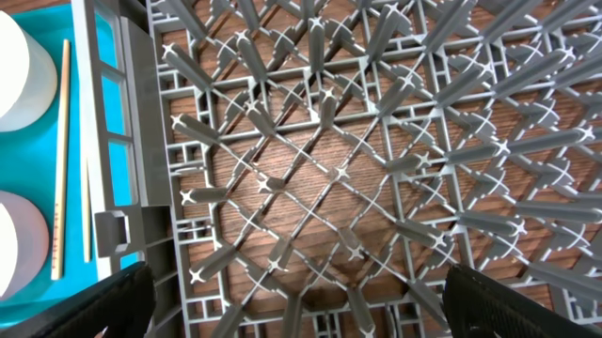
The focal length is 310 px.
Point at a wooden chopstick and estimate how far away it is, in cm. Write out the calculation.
Position in the image: (63, 99)
Endpoints: (56, 279), (67, 40)
Apparent size = √((67 - 56)² + (279 - 40)²) = 239 px
Actual size ≈ 24.0 cm
Distance = focal length × actual size / apparent size = 310 × 24.0 / 239 = 31.1 cm
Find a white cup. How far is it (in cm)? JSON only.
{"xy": [28, 70], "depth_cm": 26.7}
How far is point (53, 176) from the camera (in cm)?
30.4
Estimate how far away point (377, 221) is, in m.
0.283
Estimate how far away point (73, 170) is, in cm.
30.2
